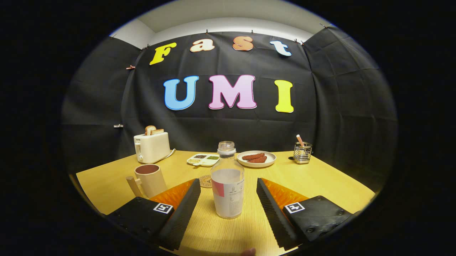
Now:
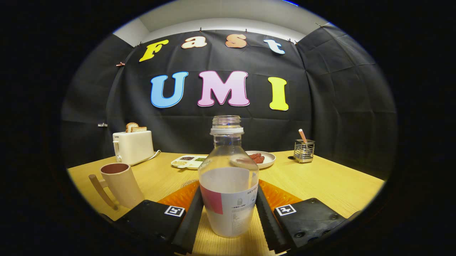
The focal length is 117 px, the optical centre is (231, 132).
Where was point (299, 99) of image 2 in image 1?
[304, 101]
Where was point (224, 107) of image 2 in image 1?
[233, 109]
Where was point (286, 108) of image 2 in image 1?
[291, 110]
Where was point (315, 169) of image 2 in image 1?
[310, 170]
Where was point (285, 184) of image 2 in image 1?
[279, 181]
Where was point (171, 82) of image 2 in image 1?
[183, 85]
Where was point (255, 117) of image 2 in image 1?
[262, 119]
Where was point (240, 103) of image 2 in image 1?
[248, 106]
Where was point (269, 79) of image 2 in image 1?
[275, 82]
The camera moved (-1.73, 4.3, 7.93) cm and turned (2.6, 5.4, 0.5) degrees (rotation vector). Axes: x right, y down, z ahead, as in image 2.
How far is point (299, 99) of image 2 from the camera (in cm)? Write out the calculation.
Match in image 1: (304, 101)
Lens distortion: too large to triangulate
Estimated depth ≈ 78.0 cm
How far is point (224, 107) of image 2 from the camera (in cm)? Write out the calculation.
Match in image 1: (233, 109)
Lens distortion: too large to triangulate
Estimated depth ≈ 74.7 cm
